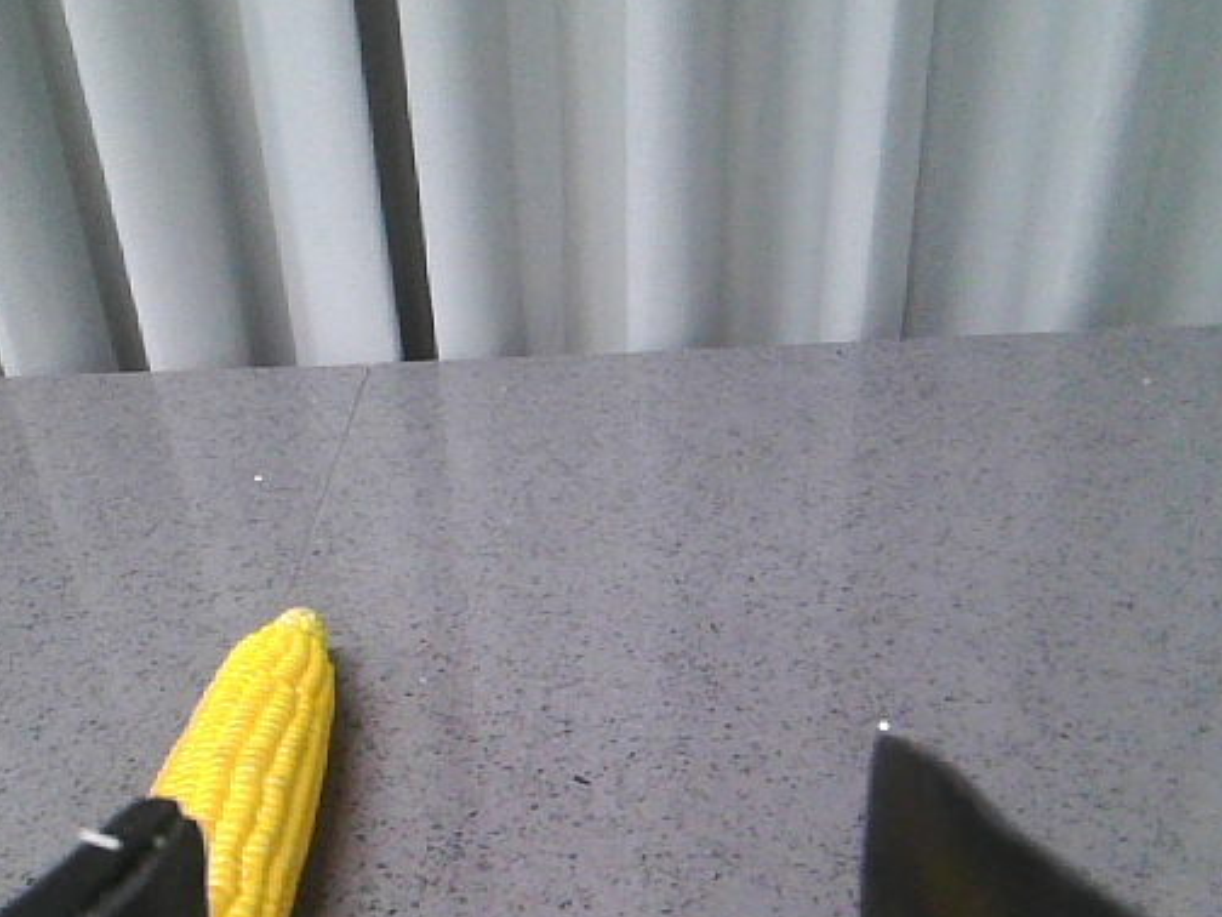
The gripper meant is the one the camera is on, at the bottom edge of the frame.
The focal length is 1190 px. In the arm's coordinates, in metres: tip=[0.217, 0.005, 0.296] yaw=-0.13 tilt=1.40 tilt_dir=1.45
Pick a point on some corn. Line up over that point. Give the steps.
Corn: at (243, 770)
Going straight down, the gripper lands: below the image
Error right in the image ≈ -0.098 m
Error up in the image ≈ 0.181 m
Image right, in the arm's axes = (cos(yaw), sin(yaw)) = (cos(-0.13), sin(-0.13)) = (0.992, -0.130)
Image up, in the arm's axes = (-sin(yaw), cos(yaw)) = (0.130, 0.992)
Move = error right × image right + error up × image up = -0.098 × (0.992, -0.130) + 0.181 × (0.130, 0.992) = (-0.074, 0.192) m
New position = tip + move = (0.217, 0.005) + (-0.074, 0.192) = (0.143, 0.197) m
Distance to move = √((-0.074)² + 0.192²) = 0.206 m
Lined up before moving (within 0.02 m)? 0.206 ≥ 0.02, so no
